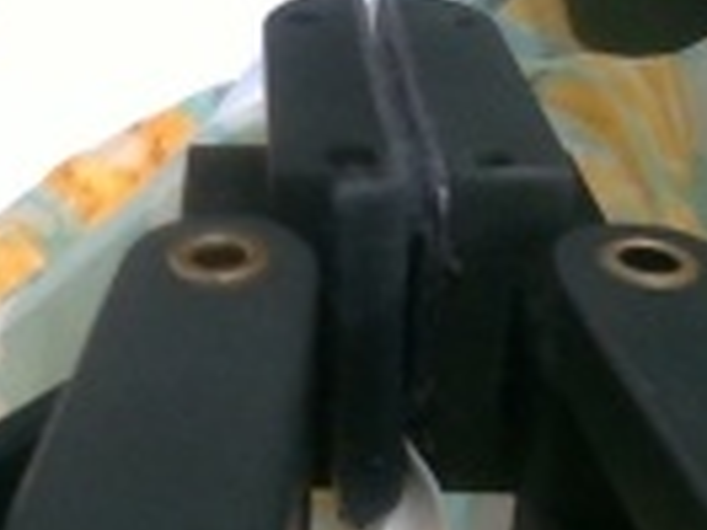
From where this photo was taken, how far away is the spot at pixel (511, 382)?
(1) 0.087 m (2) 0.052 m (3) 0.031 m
(1)
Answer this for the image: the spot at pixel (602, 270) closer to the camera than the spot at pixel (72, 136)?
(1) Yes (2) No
(1)
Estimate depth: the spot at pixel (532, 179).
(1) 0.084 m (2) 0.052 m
(1)
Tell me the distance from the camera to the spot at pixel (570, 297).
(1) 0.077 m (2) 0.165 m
(1)
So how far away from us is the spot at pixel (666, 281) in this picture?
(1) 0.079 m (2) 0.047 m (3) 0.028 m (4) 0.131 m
(1)
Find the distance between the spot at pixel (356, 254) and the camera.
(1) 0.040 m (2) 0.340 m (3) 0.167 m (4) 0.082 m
(4)
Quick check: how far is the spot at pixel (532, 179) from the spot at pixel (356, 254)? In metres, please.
0.014 m
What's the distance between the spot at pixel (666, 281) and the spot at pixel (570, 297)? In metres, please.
0.007 m
